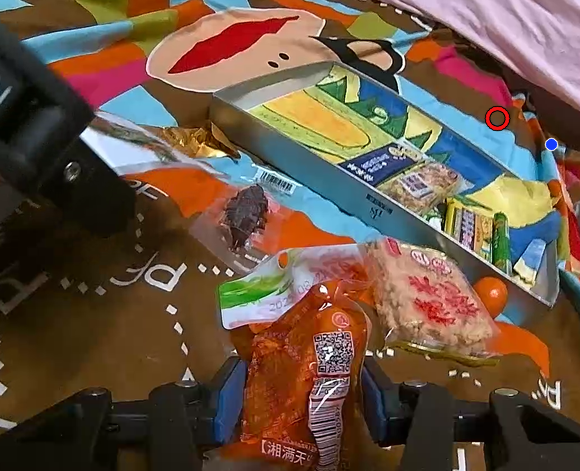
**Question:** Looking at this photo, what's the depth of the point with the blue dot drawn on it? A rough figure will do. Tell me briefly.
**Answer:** 64 cm from the camera.

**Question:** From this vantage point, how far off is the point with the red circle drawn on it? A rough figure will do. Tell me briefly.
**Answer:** It's 57 cm away.

